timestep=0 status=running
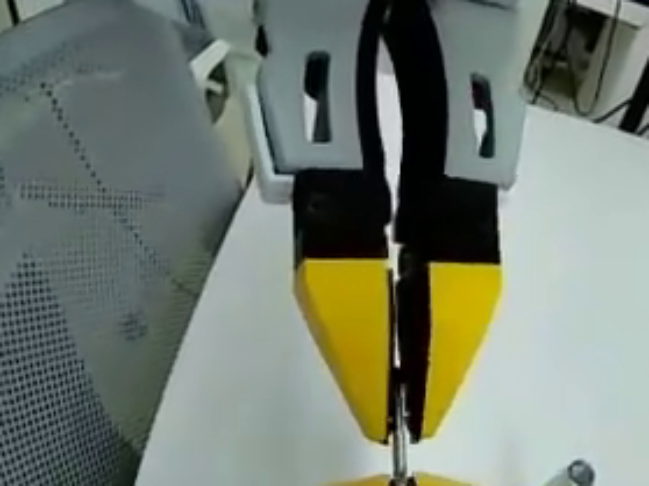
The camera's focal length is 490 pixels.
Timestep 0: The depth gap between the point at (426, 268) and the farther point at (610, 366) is 14cm.
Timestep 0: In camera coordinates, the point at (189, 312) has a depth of 31cm.
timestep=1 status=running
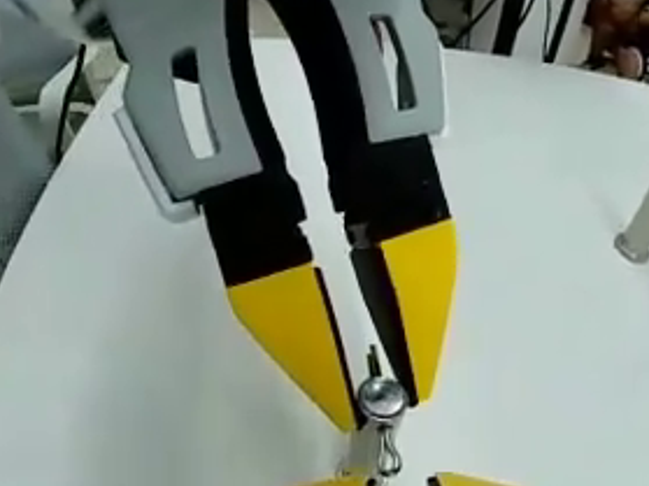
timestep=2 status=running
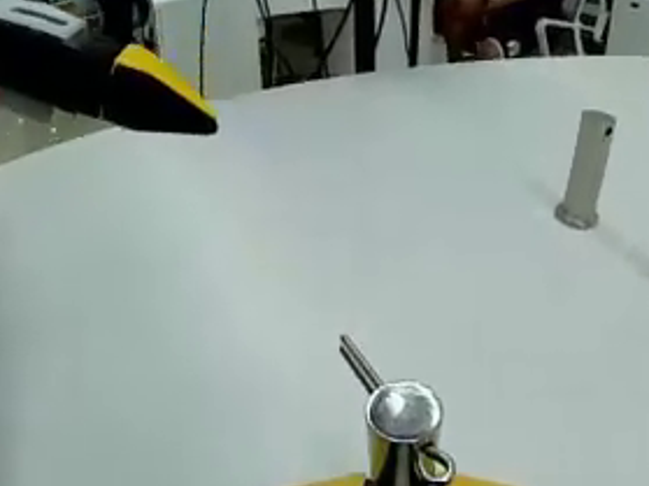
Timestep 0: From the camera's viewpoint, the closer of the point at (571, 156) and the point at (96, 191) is the point at (96, 191).
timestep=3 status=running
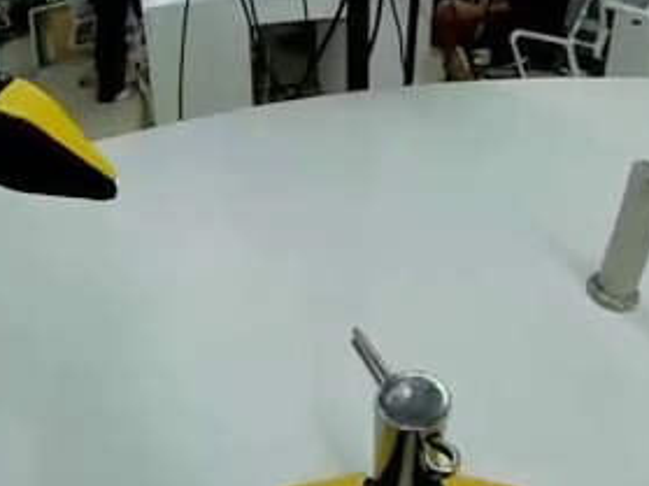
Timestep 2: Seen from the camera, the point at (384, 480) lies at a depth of 10cm.
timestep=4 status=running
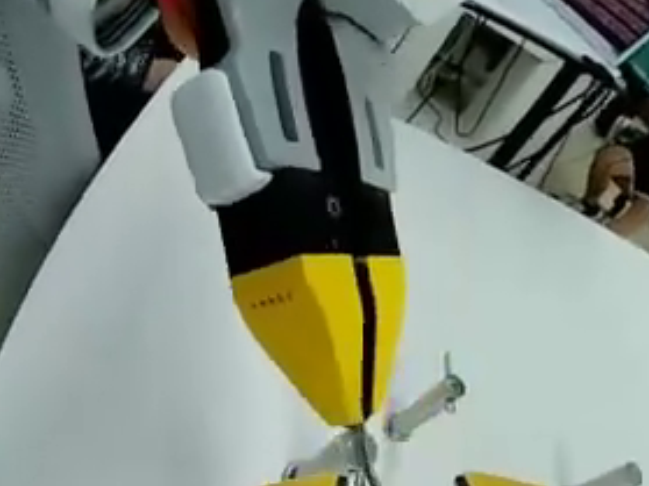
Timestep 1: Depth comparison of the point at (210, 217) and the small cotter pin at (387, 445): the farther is the small cotter pin at (387, 445).
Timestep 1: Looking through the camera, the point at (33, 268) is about 23cm away.
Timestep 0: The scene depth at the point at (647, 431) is 23cm.
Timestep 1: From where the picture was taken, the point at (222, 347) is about 21cm away.
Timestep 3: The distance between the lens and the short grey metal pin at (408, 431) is 8cm.
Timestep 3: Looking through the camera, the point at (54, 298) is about 21cm away.
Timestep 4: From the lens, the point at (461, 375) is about 33cm away.
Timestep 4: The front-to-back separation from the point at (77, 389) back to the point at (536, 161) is 163cm.
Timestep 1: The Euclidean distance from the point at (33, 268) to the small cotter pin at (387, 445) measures 21cm.
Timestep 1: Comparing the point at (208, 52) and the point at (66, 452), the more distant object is the point at (66, 452).
